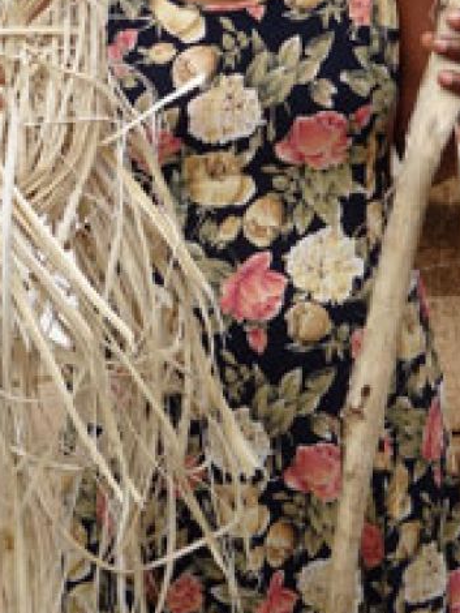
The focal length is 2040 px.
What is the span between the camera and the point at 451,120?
1683 millimetres

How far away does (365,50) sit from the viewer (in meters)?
1.85

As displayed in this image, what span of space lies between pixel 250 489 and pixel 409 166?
39 centimetres

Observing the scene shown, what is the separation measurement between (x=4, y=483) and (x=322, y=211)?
0.39 metres

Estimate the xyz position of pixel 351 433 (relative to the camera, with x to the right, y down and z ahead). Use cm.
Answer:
(11, 11, 178)

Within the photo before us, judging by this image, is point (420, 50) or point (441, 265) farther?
point (441, 265)

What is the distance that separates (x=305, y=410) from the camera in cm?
191

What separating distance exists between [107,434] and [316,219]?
307mm

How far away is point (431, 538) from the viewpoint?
2000mm

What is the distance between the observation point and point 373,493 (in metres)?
1.95

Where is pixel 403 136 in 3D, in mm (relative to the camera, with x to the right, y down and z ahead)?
(166, -163, 1953)

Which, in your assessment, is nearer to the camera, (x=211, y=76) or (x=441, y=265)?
(x=211, y=76)

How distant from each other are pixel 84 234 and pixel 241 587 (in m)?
0.42

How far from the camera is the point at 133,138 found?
1716mm

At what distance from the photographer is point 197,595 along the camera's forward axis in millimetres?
1936

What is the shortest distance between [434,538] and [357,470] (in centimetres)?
24

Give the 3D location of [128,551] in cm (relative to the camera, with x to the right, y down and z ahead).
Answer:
(-9, 21, 180)

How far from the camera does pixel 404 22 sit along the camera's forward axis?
1.89 metres

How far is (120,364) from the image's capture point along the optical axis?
1.69 metres

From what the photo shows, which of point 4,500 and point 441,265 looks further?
point 441,265

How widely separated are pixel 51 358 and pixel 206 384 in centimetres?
20
